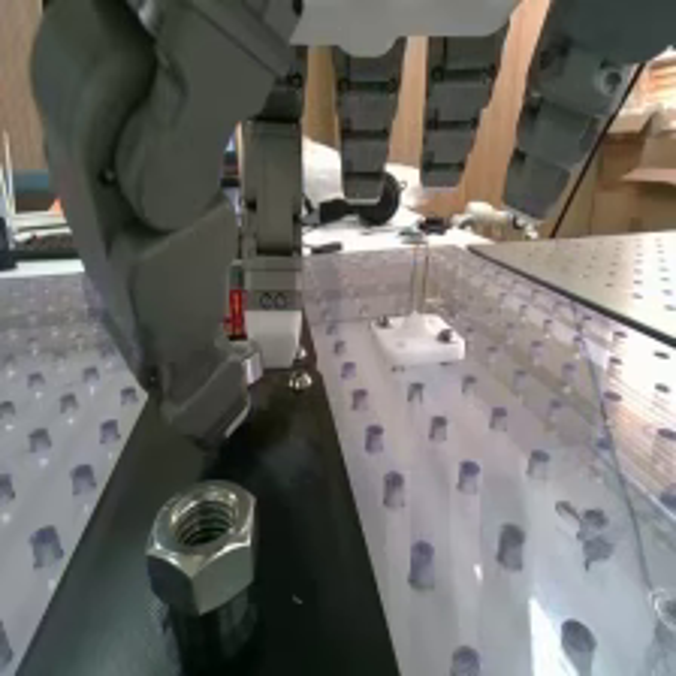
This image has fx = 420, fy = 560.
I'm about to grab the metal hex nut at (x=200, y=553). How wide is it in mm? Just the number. 19
